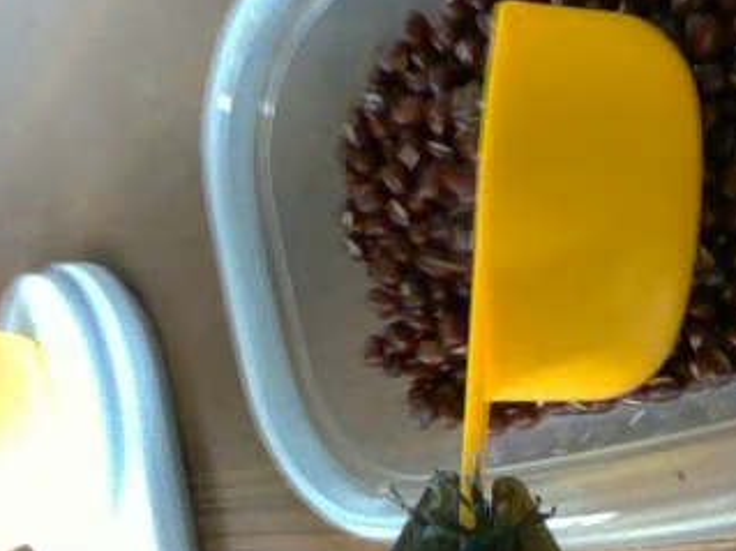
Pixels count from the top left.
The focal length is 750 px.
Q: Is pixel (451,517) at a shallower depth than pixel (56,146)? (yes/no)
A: yes
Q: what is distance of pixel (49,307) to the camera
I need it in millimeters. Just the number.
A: 378
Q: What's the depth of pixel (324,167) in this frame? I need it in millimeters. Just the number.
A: 177
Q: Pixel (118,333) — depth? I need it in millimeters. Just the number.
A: 364
